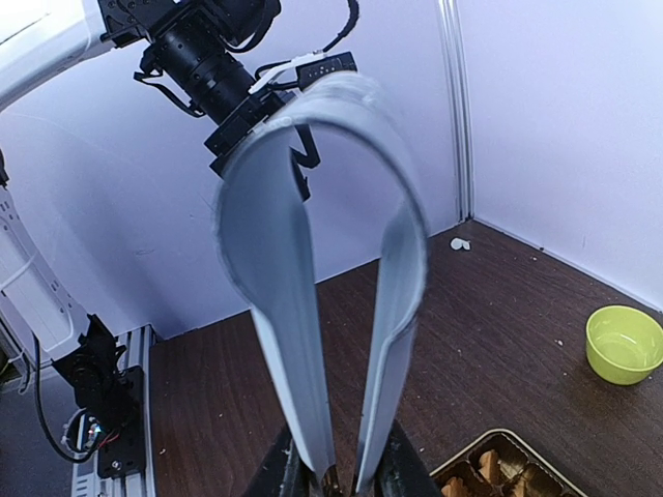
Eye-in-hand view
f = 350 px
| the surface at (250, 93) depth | 29 centimetres |
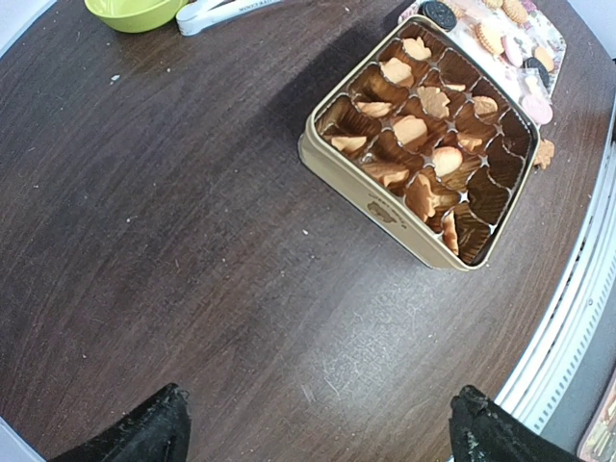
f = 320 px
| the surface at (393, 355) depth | 28 centimetres |
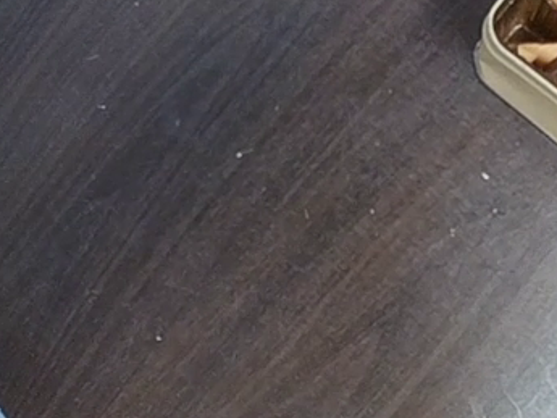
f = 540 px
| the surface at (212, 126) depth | 35 centimetres |
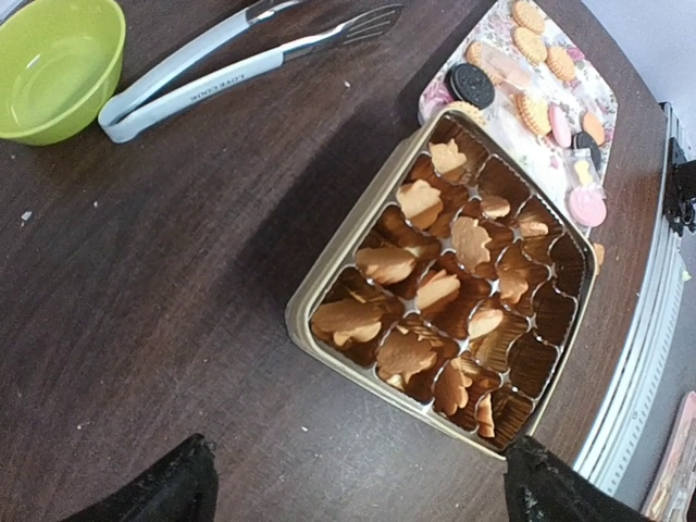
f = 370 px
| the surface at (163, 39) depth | 21 centimetres |
